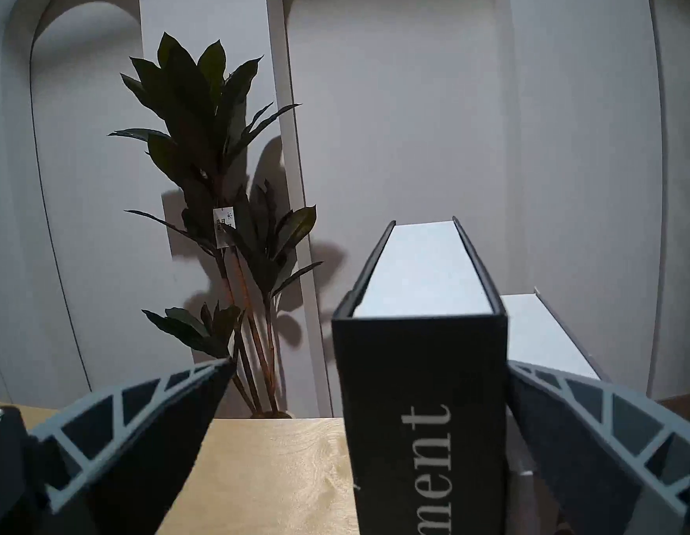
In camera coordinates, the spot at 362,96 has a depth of 1.39 metres.
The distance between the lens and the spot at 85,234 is 1.71 metres.
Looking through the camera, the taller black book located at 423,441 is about 0.09 metres away.
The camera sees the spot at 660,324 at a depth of 1.41 metres.
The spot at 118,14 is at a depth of 1.45 metres.
